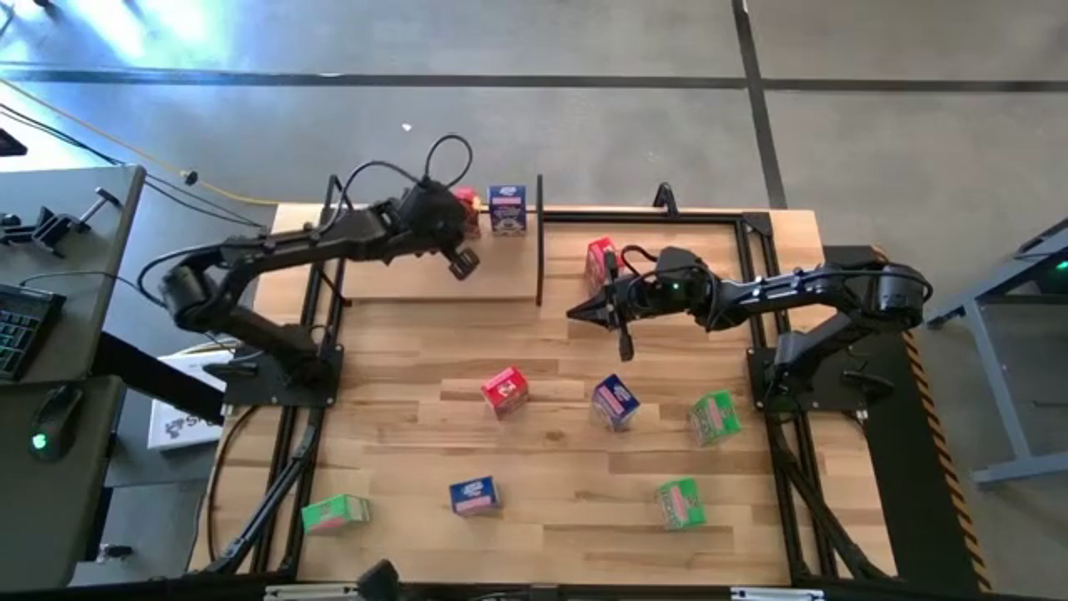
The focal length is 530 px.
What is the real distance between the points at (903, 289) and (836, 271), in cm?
7.8
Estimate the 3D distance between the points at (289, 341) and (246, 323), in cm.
11.7
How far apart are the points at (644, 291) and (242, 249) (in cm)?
59.2
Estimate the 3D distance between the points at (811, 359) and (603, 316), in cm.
35.4
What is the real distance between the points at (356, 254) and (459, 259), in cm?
20.0
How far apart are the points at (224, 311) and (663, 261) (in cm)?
61.8
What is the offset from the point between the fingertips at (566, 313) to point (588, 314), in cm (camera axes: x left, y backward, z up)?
-3.5, 1.7, -0.2
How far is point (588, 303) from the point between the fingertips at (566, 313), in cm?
4.1
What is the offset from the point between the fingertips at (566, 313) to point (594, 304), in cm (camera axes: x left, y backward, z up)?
-4.8, 0.8, 1.4
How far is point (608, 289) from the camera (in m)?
0.891
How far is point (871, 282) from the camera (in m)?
0.723
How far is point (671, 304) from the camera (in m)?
0.870
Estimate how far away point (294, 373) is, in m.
0.922
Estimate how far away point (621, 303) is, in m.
0.826
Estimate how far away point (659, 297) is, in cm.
86.8
